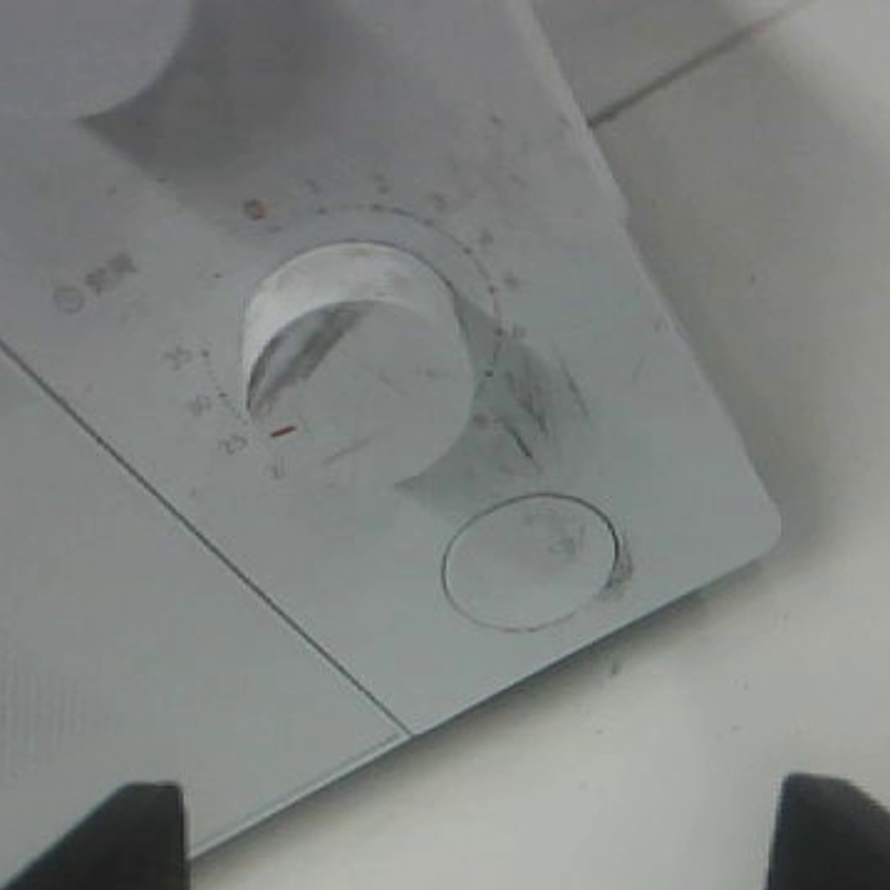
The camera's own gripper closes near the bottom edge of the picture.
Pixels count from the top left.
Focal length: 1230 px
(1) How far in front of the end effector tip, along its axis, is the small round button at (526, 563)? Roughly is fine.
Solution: around 13 centimeters
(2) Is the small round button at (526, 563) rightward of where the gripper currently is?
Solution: yes
